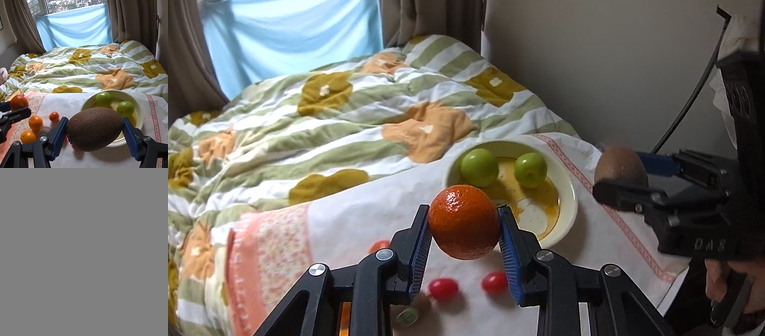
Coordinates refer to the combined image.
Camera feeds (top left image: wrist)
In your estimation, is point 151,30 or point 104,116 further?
point 151,30

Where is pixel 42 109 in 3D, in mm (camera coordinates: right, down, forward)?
(-178, 104, 393)

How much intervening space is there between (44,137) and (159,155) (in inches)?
3.91

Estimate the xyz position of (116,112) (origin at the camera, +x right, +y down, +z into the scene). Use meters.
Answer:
(0.037, 0.032, 0.105)

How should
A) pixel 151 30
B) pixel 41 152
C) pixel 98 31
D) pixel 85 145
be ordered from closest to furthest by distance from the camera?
pixel 41 152, pixel 85 145, pixel 151 30, pixel 98 31

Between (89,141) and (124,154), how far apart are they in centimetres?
20.5

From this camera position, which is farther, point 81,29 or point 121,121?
point 81,29

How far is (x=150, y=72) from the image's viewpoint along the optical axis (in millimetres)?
661

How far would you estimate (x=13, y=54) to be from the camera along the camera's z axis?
4.124 feet

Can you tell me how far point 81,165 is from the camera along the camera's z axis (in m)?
0.205

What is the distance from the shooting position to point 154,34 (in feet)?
3.010

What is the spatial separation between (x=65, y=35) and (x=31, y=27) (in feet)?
1.932

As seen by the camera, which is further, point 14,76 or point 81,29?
point 81,29

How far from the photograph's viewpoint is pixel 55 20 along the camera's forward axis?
1.272m

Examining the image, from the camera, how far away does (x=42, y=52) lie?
1.539 metres

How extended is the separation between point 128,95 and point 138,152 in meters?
0.279

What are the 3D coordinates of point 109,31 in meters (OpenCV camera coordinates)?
(0.341, -0.770, 1.262)

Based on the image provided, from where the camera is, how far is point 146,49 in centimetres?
82.1

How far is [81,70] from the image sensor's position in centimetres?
84.4

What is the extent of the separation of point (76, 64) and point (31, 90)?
1.637 feet

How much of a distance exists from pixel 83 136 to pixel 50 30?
5.571 feet

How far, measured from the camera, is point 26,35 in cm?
127.8

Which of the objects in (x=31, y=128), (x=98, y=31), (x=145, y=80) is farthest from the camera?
(x=98, y=31)
